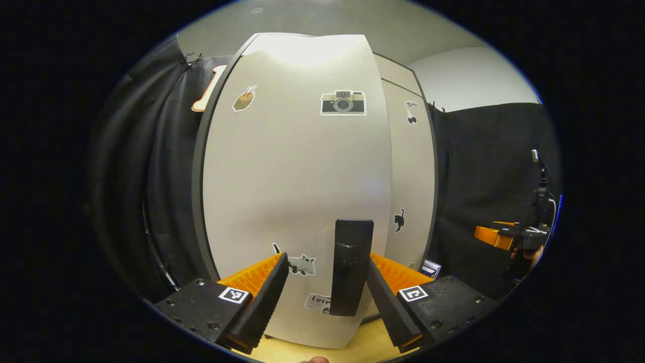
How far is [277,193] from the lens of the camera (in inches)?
6.30

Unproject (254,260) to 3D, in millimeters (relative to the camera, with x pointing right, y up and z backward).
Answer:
(-84, -107, -166)

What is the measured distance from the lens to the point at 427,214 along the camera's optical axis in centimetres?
34.4

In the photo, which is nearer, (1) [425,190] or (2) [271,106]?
(2) [271,106]

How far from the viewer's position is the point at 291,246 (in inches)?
6.21

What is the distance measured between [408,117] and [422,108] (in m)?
0.089

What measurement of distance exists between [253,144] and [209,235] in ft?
0.504

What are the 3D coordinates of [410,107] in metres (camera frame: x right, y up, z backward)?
(0.233, 0.229, -0.333)

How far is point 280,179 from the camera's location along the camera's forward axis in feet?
0.524

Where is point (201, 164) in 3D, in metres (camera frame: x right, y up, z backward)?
(-0.167, 0.031, -0.175)

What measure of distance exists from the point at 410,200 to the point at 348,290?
28.3 centimetres

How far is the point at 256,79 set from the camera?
0.555ft

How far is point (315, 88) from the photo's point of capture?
156 mm

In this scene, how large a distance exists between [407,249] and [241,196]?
391mm

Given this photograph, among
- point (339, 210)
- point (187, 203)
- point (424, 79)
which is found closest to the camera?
point (339, 210)

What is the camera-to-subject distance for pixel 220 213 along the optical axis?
0.171 m

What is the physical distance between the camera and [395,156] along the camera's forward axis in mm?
317

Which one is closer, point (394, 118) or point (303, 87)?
point (303, 87)

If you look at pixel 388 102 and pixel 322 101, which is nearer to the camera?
pixel 322 101

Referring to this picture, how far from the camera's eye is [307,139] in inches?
6.14

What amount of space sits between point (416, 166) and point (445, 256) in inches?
33.50

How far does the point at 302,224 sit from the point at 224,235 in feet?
0.369

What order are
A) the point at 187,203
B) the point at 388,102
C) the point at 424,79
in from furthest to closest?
the point at 424,79 → the point at 187,203 → the point at 388,102
